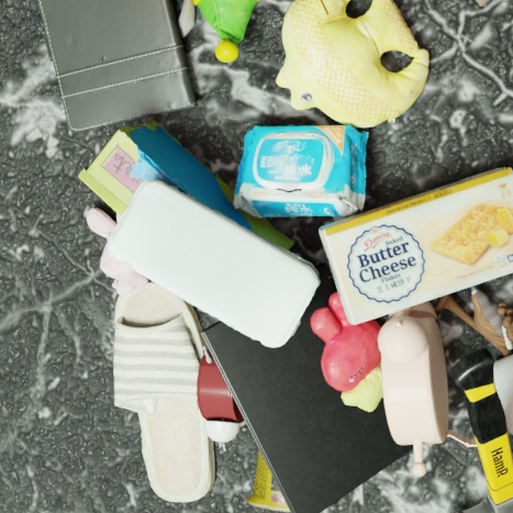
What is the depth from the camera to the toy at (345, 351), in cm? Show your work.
Opposite edges: (339, 297), (342, 400)
Physical size parallel to the image plane ≈ 11.1 cm
Size in the image = √((342 − 339)² + (400 − 297)²) = 103 px
Focal length ≈ 1010 px
Distance from the camera = focal length × physical size ÷ size in the image = 1010 × 11.1 ÷ 103 = 108.8 cm
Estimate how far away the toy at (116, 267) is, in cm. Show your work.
Opposite edges: (87, 208), (133, 290)
Physical size parallel to the image plane ≈ 10.9 cm
Size in the image = √((133 − 87)² + (290 − 208)²) = 94 px
Distance from the camera = focal length × physical size ÷ size in the image = 1010 × 10.9 ÷ 94 = 117.1 cm
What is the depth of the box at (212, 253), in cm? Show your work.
Opposite edges: (118, 216), (302, 319)
Physical size parallel to the image plane ≈ 21.1 cm
Size in the image = √((302 − 118)² + (319 − 216)²) = 211 px
Distance from the camera = focal length × physical size ÷ size in the image = 1010 × 21.1 ÷ 211 = 101.0 cm
